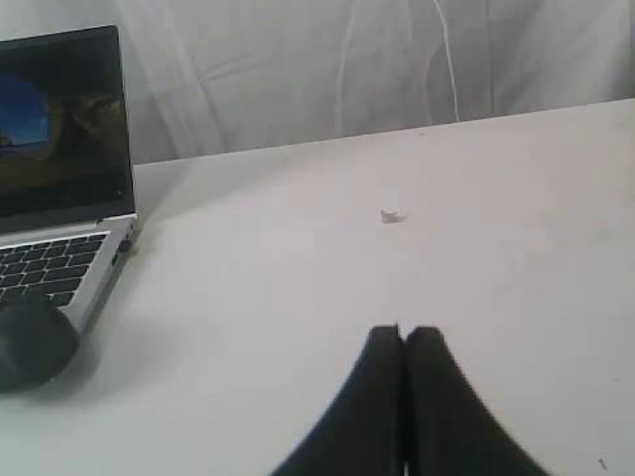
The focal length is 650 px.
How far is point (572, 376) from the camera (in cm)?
40.7
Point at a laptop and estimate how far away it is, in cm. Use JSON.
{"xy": [49, 165], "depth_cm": 63.4}
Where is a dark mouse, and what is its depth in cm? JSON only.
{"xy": [16, 340], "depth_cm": 44.0}
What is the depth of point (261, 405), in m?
0.42
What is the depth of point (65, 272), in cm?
56.0
